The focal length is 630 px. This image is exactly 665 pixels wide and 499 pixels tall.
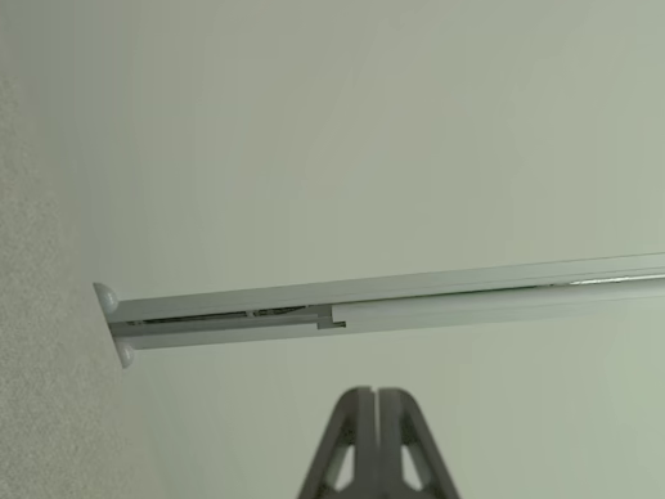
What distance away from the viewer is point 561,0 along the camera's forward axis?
635 millimetres

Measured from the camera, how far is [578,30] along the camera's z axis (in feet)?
2.110

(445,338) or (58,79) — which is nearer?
(58,79)

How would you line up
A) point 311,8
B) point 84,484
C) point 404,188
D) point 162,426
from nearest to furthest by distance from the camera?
point 84,484
point 311,8
point 404,188
point 162,426

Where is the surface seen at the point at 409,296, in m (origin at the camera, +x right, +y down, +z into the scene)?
(0.094, 0.056, 0.753)

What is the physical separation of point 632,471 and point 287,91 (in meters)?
0.689

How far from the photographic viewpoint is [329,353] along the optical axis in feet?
2.558

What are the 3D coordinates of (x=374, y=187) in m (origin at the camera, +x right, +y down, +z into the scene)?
(0.049, -0.066, 0.704)

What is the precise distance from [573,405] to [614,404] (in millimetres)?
56

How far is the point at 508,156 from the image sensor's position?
0.690 m

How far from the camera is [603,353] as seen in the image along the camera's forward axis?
77.1cm

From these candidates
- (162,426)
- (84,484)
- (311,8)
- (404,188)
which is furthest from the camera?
(162,426)

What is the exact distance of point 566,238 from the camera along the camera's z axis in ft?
2.368

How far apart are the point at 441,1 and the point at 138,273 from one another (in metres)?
0.431

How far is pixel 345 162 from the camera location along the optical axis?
2.281 ft

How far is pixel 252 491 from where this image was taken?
860 millimetres

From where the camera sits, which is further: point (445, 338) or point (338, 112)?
point (445, 338)

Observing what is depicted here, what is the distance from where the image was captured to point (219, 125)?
26.93 inches

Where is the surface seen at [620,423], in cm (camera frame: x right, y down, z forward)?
(39.8, 23.6, 81.0)

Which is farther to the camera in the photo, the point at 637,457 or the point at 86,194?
the point at 637,457

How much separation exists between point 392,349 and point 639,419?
36.3 centimetres

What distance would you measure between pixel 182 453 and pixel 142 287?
245mm

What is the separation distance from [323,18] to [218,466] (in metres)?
0.569
